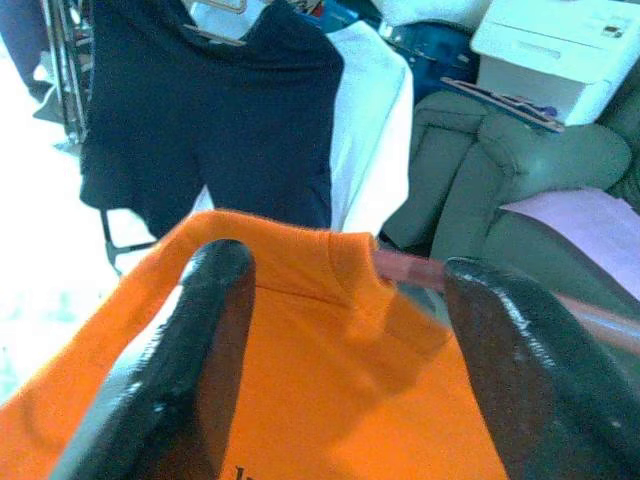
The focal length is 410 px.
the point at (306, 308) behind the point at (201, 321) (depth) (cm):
7.3
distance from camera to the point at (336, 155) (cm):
69.2
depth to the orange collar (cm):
12.9
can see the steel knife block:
No
